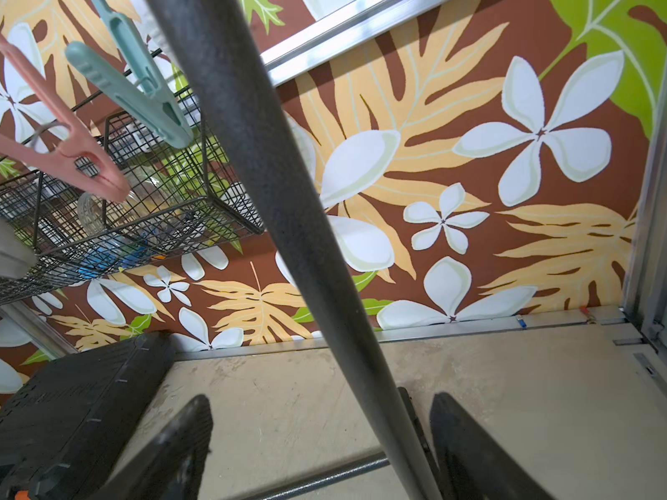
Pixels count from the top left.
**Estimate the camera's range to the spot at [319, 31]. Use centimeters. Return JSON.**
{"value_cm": 26.5}

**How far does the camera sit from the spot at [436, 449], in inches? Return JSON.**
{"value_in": 3.8}

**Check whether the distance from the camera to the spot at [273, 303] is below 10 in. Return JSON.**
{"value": false}

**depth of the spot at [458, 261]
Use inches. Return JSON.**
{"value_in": 15.7}

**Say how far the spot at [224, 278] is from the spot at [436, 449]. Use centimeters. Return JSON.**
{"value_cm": 46.0}

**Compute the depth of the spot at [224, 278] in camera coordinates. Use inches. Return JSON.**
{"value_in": 19.4}

